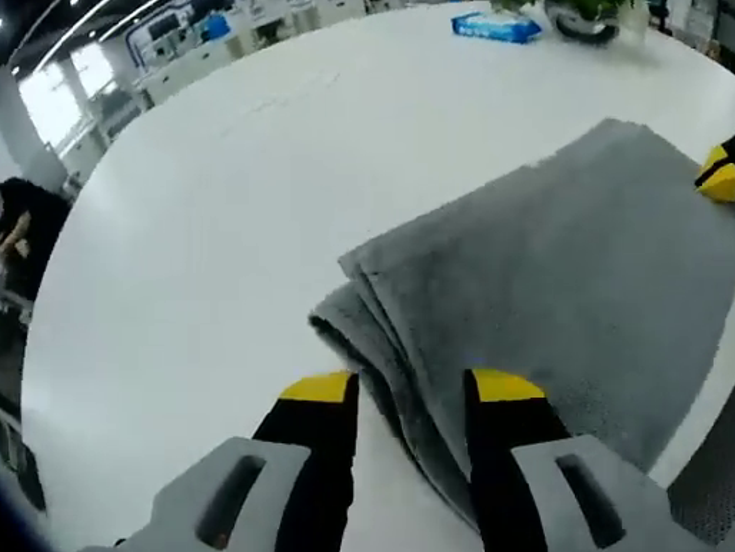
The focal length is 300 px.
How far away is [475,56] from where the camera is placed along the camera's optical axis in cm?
35.7

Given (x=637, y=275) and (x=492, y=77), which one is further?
(x=492, y=77)

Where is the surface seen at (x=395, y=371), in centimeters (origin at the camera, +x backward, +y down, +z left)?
(-13.1, 4.3, -1.2)

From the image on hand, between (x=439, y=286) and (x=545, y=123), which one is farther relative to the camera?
(x=545, y=123)

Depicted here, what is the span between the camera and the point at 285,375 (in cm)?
16.0

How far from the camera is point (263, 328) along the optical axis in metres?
0.179

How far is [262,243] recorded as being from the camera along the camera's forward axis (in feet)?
0.719

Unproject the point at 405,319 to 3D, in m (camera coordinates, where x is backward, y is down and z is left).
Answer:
(-0.140, 0.020, -0.017)

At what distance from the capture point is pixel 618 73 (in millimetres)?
284

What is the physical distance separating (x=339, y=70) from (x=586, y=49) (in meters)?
0.501

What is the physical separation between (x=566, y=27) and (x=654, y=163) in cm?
49.1

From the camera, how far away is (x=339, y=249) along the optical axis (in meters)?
0.199

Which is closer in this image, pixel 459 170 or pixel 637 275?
pixel 637 275

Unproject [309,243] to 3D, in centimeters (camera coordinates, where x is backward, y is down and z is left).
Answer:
(-20.8, -2.2, 4.1)

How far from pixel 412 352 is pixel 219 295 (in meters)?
0.146

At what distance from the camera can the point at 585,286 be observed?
132 millimetres

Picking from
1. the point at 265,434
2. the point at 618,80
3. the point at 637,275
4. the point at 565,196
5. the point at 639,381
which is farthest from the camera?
the point at 618,80

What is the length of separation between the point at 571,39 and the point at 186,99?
95.6 cm

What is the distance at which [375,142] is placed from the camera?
26.0cm

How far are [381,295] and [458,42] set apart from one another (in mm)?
533

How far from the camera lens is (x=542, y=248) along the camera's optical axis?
0.490 feet

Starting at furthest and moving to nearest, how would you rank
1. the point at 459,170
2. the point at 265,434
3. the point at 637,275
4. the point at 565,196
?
1. the point at 459,170
2. the point at 565,196
3. the point at 637,275
4. the point at 265,434

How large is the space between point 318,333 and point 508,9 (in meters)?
0.704
